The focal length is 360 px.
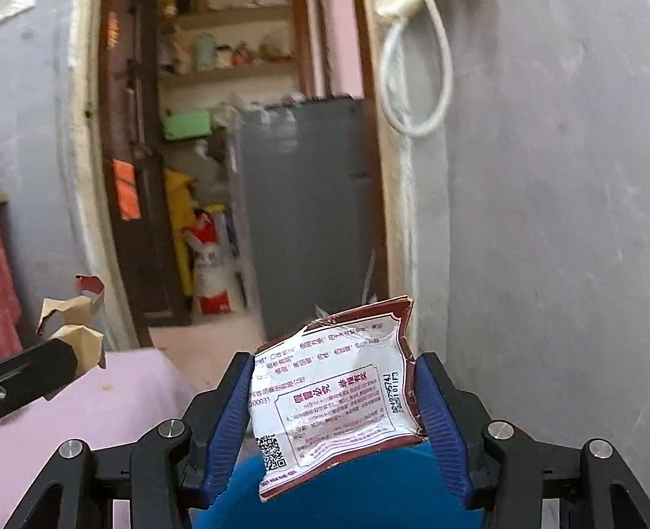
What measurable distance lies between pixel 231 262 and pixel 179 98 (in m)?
0.99

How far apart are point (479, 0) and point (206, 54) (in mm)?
1655

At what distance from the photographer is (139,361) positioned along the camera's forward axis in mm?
322

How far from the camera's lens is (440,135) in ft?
2.57

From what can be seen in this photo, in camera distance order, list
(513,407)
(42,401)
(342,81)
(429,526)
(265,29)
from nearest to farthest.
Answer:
(42,401), (429,526), (513,407), (342,81), (265,29)

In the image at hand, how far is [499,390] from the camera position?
2.348 feet

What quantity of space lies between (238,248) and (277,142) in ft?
2.41

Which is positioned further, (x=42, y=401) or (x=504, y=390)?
(x=504, y=390)

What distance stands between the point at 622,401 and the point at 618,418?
31 millimetres

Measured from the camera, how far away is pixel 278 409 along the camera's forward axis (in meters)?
0.10

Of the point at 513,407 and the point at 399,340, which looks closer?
the point at 399,340

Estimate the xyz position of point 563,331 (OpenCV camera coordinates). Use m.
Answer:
(0.413, 0.115, 0.513)

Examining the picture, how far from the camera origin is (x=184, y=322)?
1.57 metres

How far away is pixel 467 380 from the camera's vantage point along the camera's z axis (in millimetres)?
847

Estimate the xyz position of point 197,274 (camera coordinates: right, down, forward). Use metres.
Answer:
(-0.606, 0.049, 1.628)

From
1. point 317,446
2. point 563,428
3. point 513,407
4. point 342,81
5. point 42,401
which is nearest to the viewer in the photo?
point 317,446

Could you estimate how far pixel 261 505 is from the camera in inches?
11.12

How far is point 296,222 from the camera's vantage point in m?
1.15

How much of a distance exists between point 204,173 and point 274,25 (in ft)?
3.38

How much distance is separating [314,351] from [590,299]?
539 millimetres

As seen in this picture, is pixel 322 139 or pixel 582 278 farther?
pixel 322 139

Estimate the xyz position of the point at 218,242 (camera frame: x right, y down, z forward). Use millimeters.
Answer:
(-501, -101, 1630)

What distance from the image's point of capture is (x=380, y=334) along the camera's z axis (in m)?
0.12
